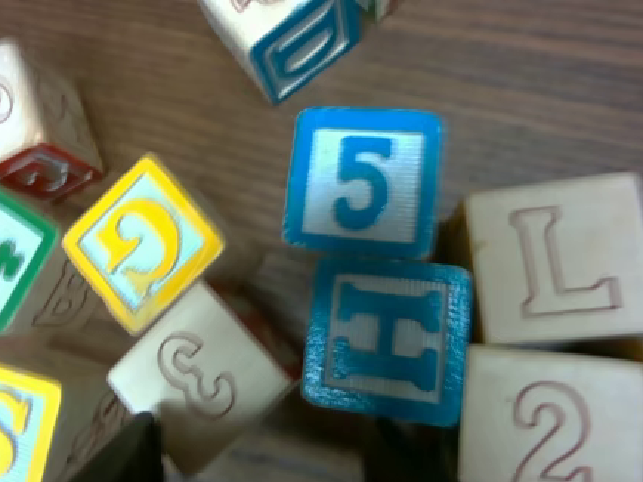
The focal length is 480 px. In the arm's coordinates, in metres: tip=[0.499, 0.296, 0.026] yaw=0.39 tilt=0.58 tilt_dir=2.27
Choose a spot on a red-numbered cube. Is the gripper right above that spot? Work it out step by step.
Red-numbered cube: pixel (5, 105)
Going straight down, the gripper lands at: (298, 411)
Offset right in the picture: about -0.070 m
Offset up in the picture: about 0.077 m
Picture right, in the arm's axes = (cos(yaw), sin(yaw)) = (cos(0.39), sin(0.39)) = (0.925, 0.380)
Picture up, in the arm's axes = (-sin(yaw), cos(yaw)) = (-0.380, 0.925)
Move = offset right * picture right + offset up * picture up = -0.070 * (0.925, 0.380) + 0.077 * (-0.380, 0.925) = (-0.094, 0.045) m
Target = tip + move = (0.499, 0.296) + (-0.094, 0.045) = (0.405, 0.341) m
Distance to move = sqrt((-0.094)^2 + 0.045^2) = 0.104 m
Lined up (within 0.02 m)? 0.104 >= 0.02, so no
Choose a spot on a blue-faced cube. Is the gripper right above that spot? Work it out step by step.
Blue-faced cube: pixel (362, 191)
Going straight down, the gripper lands at: (298, 411)
Offset right in the picture: about 0.019 m
Offset up in the picture: about 0.048 m
Picture right, in the arm's axes = (cos(yaw), sin(yaw)) = (cos(0.39), sin(0.39)) = (0.925, 0.380)
Picture up, in the arm's axes = (-sin(yaw), cos(yaw)) = (-0.380, 0.925)
Move = offset right * picture right + offset up * picture up = 0.019 * (0.925, 0.380) + 0.048 * (-0.380, 0.925) = (-0.001, 0.052) m
Target = tip + move = (0.499, 0.296) + (-0.001, 0.052) = (0.498, 0.348) m
Distance to move = sqrt((-0.001)^2 + 0.052^2) = 0.052 m
Lined up (within 0.02 m)? 0.052 >= 0.02, so no
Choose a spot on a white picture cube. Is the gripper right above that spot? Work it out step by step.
White picture cube: pixel (553, 426)
Going straight down, the gripper lands at: (298, 411)
Offset right in the picture: about 0.052 m
Offset up in the picture: about 0.005 m (measured in the arm's xy plane; from this camera angle, the point appears below the landing spot)
Picture right, in the arm's axes = (cos(yaw), sin(yaw)) = (cos(0.39), sin(0.39)) = (0.925, 0.380)
Picture up, in the arm's axes = (-sin(yaw), cos(yaw)) = (-0.380, 0.925)
Move = offset right * picture right + offset up * picture up = 0.052 * (0.925, 0.380) + 0.005 * (-0.380, 0.925) = (0.046, 0.024) m
Target = tip + move = (0.499, 0.296) + (0.046, 0.024) = (0.545, 0.320) m
Distance to move = sqrt(0.046^2 + 0.024^2) = 0.052 m
Lined up (within 0.02 m)? 0.052 >= 0.02, so no
